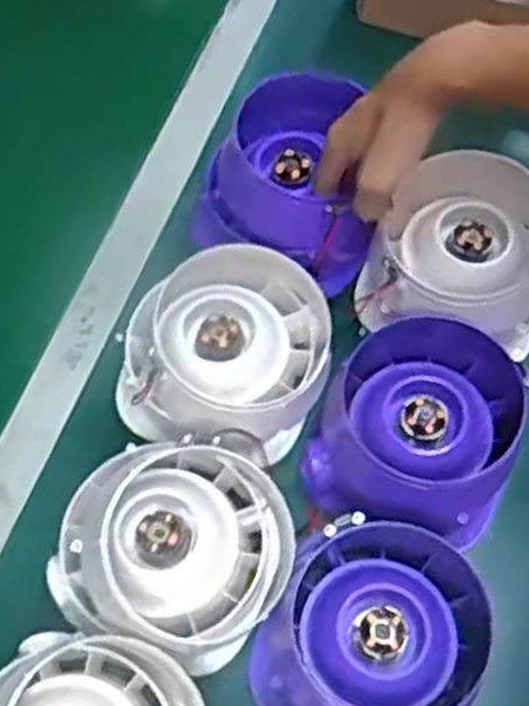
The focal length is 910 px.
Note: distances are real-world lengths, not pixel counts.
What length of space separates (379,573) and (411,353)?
0.16 m

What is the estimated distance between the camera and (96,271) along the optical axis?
718mm

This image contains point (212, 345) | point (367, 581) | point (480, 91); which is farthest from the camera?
point (212, 345)

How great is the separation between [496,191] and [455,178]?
31 millimetres

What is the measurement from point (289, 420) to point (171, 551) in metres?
0.12

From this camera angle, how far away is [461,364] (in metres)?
0.63

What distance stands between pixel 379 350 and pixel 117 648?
10.45 inches

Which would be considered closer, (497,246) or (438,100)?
(438,100)

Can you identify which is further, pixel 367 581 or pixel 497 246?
pixel 497 246

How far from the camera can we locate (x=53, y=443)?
635mm

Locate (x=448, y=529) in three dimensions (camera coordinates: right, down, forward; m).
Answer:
(0.118, 0.114, 0.575)

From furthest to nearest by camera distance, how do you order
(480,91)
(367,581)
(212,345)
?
(212,345) > (367,581) > (480,91)

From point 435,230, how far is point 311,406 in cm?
15.7

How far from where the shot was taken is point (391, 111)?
53.2cm

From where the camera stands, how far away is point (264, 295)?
64.9cm

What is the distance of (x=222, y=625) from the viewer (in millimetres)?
550

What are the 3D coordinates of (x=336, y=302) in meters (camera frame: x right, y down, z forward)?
(0.054, -0.037, 0.682)

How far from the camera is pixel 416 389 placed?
596mm

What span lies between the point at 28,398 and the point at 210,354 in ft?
0.54

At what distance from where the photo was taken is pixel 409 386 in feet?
1.96

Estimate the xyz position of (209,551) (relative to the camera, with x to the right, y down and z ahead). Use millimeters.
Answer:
(-35, 124, 558)

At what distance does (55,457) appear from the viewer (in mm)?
634
